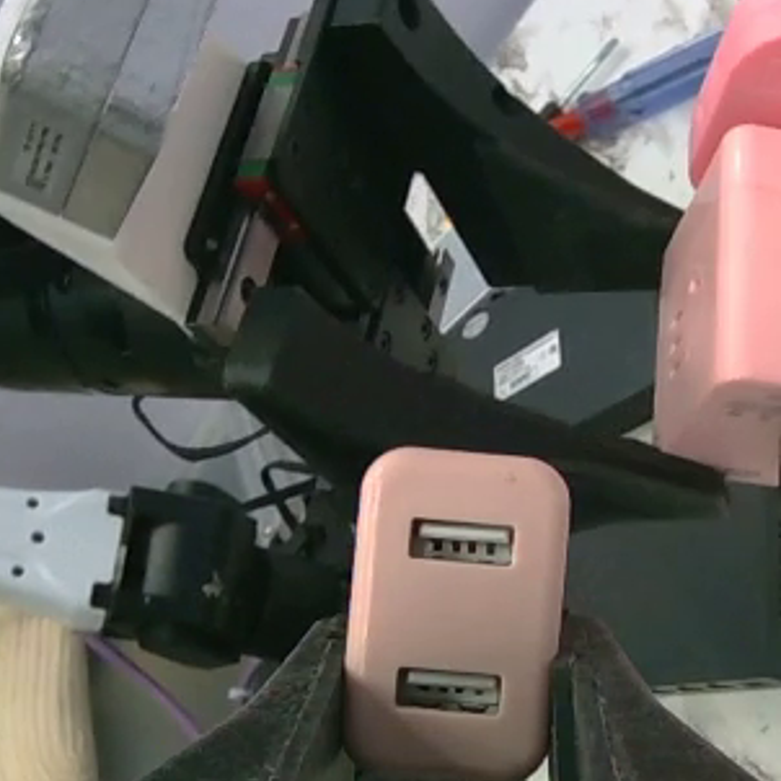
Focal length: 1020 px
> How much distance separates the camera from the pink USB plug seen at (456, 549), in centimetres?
12.4 cm
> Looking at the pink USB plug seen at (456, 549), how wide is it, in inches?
1.0 in
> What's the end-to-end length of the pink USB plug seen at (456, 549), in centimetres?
3.9 cm
